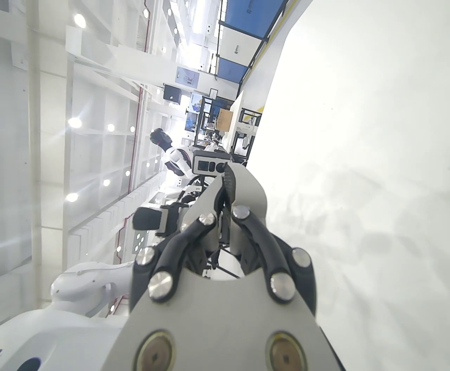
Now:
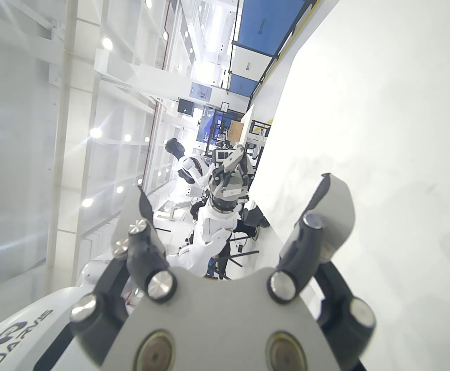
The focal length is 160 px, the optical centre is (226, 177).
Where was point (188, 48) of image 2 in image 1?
[172, 28]
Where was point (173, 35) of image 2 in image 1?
[155, 12]
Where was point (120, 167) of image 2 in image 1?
[105, 159]
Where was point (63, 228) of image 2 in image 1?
[48, 225]
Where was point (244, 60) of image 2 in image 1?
[232, 43]
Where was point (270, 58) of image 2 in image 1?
[259, 41]
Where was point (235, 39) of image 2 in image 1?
[222, 19]
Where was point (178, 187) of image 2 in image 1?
[168, 179]
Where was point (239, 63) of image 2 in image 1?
[227, 45]
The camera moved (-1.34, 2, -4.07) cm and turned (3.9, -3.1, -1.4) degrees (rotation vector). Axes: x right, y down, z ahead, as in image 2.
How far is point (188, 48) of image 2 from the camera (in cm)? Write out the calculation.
Same point in image 1: (172, 28)
Lens distortion: small
Without the rotation = (172, 28) rotated by (-3.9, 3.1, 1.4) degrees = (187, 48)
Disparity in x = 187 - 188 = -1 px, too small to triangulate
Depth ≈ 502.6 cm
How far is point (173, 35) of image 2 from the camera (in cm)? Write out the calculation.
Same point in image 1: (155, 12)
Lens distortion: small
Without the rotation = (155, 12) rotated by (-3.9, 3.1, 1.4) degrees = (173, 35)
Disparity in x = 173 - 173 = 0 px, too small to triangulate
Depth ≈ 469.9 cm
